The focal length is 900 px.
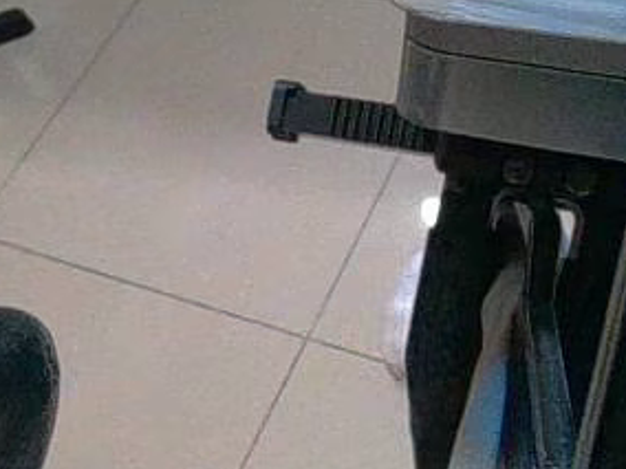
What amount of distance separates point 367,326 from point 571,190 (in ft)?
2.89

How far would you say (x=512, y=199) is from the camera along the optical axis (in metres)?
0.14

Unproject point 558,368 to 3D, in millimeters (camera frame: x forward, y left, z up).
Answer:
(105, -28, -16)

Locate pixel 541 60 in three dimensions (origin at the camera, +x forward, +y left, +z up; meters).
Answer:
(0.101, -0.025, 0.019)

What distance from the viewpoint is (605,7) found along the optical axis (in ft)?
0.31

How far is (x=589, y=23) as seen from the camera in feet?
0.31

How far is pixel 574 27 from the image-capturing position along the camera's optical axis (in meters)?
0.10

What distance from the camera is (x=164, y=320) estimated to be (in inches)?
42.22

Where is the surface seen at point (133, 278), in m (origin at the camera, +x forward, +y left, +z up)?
(1.117, 0.227, -0.057)

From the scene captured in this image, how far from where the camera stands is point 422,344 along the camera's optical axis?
0.17m

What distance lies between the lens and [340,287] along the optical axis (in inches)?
41.20

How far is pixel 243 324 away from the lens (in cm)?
104.5

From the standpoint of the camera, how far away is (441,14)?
101mm
